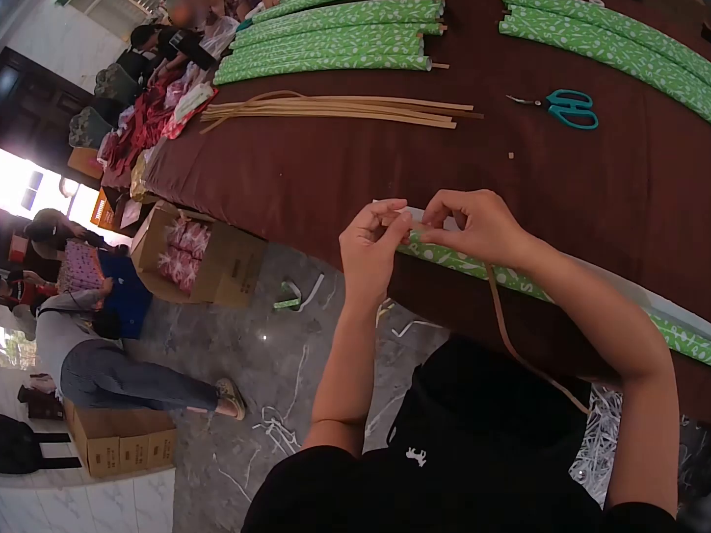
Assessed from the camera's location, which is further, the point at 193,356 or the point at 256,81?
the point at 193,356

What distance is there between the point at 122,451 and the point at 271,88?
212.4 cm

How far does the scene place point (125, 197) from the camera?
1.91m

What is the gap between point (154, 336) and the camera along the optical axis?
73.80 inches

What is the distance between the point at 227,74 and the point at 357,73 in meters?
0.48

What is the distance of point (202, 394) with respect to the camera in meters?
1.63

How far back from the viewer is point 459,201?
28.6 centimetres

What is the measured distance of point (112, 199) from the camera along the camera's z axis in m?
2.18

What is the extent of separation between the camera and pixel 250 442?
51.66 inches

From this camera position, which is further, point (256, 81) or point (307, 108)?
point (256, 81)

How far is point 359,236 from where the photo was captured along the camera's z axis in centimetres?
32.3

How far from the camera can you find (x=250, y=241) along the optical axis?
1.37 meters

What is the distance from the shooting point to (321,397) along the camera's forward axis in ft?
1.23

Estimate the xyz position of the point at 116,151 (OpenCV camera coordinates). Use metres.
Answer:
(-2.006, -0.965, 1.788)

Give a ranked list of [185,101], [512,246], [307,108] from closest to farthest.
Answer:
[512,246], [307,108], [185,101]

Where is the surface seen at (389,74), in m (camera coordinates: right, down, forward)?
(0.064, -0.371, 0.495)

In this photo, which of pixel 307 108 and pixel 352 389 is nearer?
pixel 352 389

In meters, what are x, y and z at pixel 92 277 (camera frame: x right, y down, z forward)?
(-1.953, 0.073, 1.592)

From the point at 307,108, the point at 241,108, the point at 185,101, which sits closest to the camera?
the point at 307,108

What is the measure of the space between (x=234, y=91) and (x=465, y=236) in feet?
2.56

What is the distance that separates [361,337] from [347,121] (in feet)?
1.23

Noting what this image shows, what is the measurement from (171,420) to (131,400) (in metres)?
0.48

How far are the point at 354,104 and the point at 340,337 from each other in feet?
1.36
